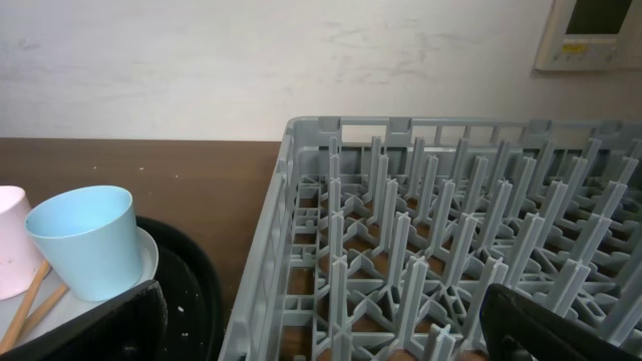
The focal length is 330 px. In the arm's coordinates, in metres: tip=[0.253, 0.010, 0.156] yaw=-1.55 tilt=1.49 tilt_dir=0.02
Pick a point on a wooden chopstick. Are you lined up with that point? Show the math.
Wooden chopstick: pixel (25, 307)
Going straight down, the gripper lands: below the image
Offset right in the image ≈ -0.230 m
Offset up in the image ≈ 0.103 m
Image right, in the arm's axes = (cos(yaw), sin(yaw)) = (cos(-1.55), sin(-1.55)) = (0.021, -1.000)
Image up, in the arm's axes = (-sin(yaw), cos(yaw)) = (1.000, 0.021)
Move = offset right × image right + offset up × image up = -0.230 × (0.021, -1.000) + 0.103 × (1.000, 0.021) = (0.098, 0.232) m
Target = tip + move = (0.253, 0.010) + (0.098, 0.232) = (0.351, 0.242) m
Distance to move = √(0.098² + 0.232²) = 0.252 m
Lined up (within 0.02 m)? 0.252 ≥ 0.02, so no
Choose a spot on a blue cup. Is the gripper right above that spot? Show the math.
Blue cup: pixel (92, 259)
Going straight down, the gripper lands: below the image
Offset right in the image ≈ -0.185 m
Offset up in the image ≈ 0.129 m
Image right, in the arm's axes = (cos(yaw), sin(yaw)) = (cos(-1.55), sin(-1.55)) = (0.021, -1.000)
Image up, in the arm's axes = (-sin(yaw), cos(yaw)) = (1.000, 0.021)
Move = offset right × image right + offset up × image up = -0.185 × (0.021, -1.000) + 0.129 × (1.000, 0.021) = (0.125, 0.188) m
Target = tip + move = (0.253, 0.010) + (0.125, 0.188) = (0.378, 0.198) m
Distance to move = √(0.125² + 0.188²) = 0.226 m
Lined up (within 0.02 m)? 0.226 ≥ 0.02, so no
